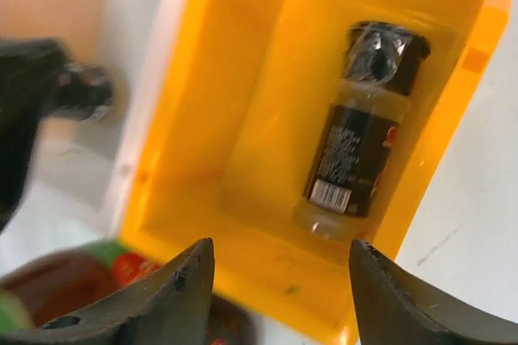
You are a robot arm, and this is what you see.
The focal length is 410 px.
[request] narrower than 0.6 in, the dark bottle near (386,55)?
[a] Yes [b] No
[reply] [b]
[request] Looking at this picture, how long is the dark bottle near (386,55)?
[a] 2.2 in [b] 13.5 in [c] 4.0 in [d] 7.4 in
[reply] [c]
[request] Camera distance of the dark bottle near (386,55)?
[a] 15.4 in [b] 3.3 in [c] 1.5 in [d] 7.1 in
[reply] [d]
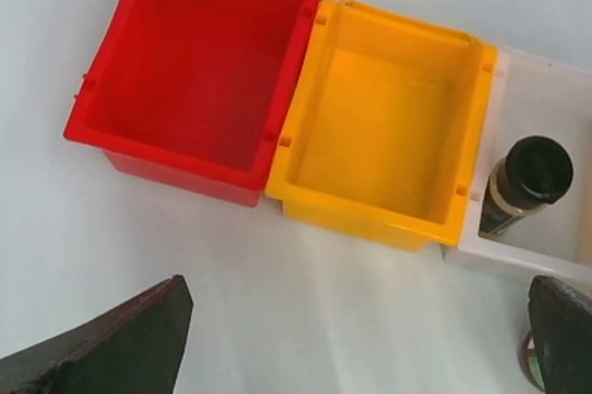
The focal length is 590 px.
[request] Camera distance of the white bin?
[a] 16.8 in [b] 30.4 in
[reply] [a]
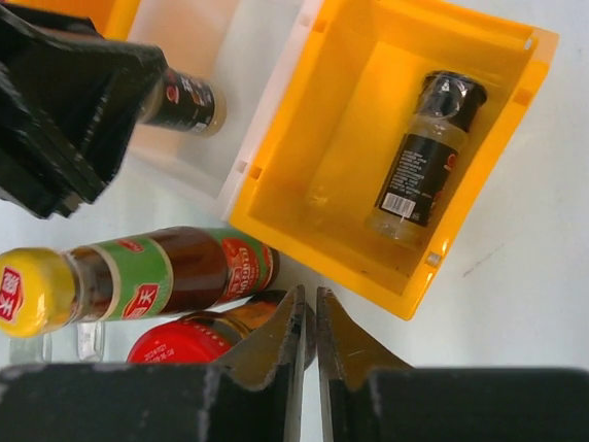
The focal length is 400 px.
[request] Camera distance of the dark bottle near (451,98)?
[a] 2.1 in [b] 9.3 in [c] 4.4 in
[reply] [b]
